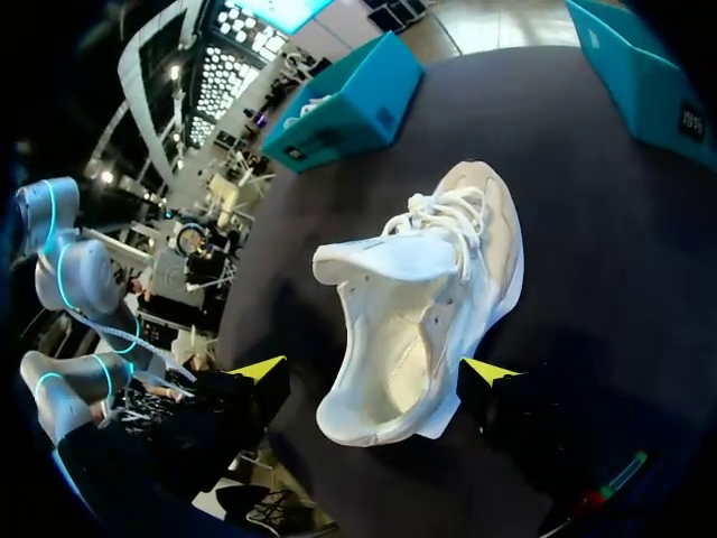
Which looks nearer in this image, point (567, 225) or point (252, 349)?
point (567, 225)

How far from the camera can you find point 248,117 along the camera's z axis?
16.270 feet

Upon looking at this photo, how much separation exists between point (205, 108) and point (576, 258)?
8012 millimetres

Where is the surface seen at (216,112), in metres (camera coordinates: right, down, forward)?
(-4.543, -4.702, 4.432)

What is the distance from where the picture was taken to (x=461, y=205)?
0.17 meters

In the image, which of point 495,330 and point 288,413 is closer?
point 495,330

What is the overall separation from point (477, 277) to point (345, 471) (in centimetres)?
30.6

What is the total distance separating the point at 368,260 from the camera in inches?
4.10

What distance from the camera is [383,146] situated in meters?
0.39

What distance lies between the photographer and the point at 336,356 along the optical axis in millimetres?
318

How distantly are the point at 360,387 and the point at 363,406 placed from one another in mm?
17

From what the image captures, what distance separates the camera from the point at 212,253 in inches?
87.95

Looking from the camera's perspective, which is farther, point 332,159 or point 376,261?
point 332,159

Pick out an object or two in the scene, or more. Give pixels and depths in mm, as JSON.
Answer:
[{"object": "shoe", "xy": [437, 269], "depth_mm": 124}]

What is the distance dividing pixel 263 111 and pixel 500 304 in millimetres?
7582

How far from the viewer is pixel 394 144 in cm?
38.1

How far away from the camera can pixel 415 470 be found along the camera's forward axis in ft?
0.63

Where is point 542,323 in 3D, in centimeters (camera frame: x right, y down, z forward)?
(15.3, 4.3, 17.2)
